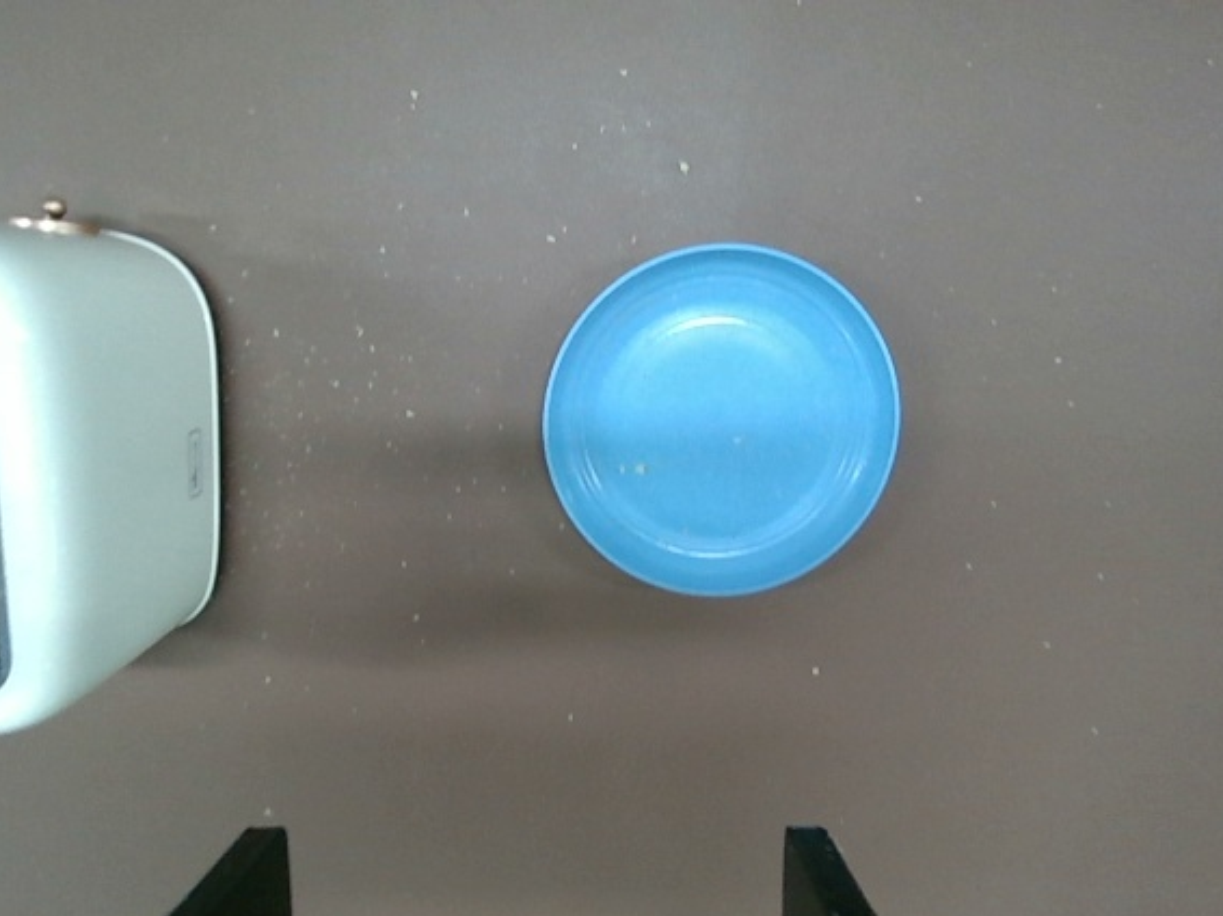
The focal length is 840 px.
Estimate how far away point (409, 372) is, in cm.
48.6
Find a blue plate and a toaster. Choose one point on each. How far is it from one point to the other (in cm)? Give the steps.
Blue plate: pixel (722, 409), depth ≈ 48.3 cm
Toaster: pixel (55, 335), depth ≈ 33.9 cm
Offset across the image ≈ 29.5 cm
Depth offset = 48.3 - 33.9 = 14.4 cm
Straight-line distance = √(offset across the image² + depth offset²) = √(29.5² + 14.4²) = 32.8 cm
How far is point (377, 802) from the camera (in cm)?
56.9
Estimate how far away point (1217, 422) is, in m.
0.49
